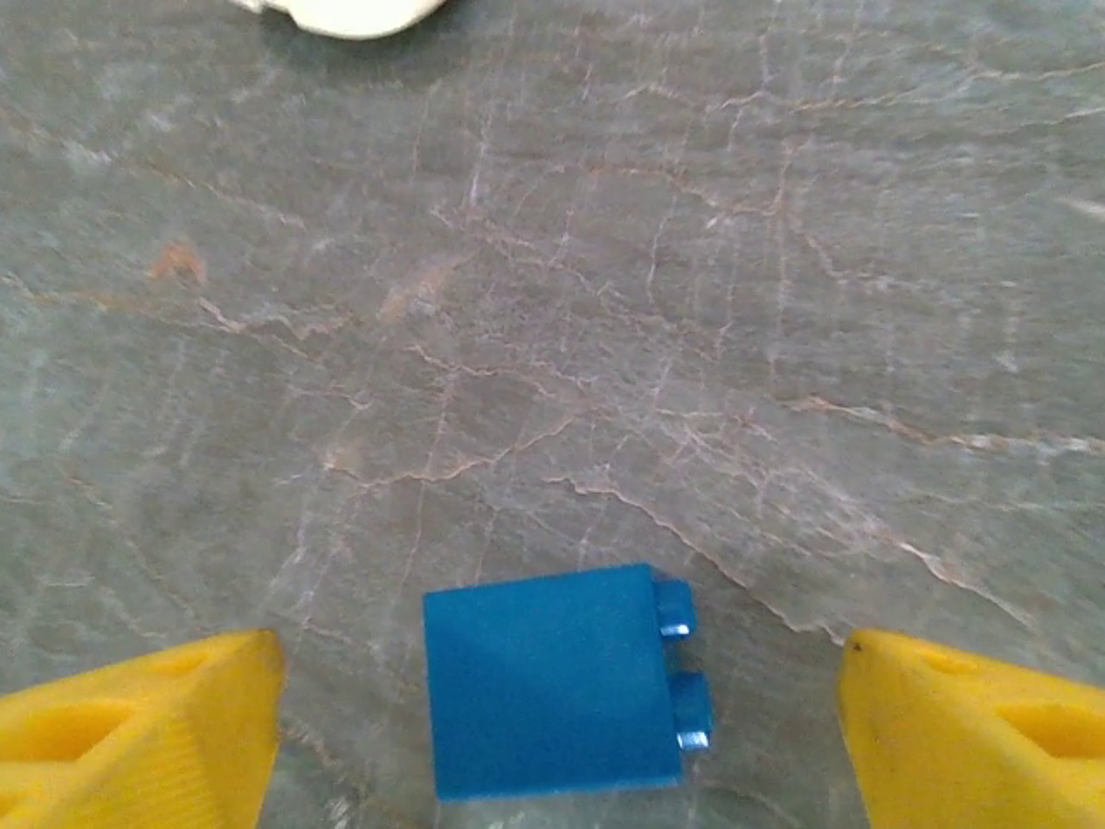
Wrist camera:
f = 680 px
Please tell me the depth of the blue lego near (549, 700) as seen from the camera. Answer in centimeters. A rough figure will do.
10 centimeters.
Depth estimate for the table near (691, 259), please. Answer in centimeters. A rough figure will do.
15 centimeters.
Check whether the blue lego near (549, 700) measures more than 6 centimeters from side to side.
No.
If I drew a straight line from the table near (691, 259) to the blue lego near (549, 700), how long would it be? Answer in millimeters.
97 millimeters.
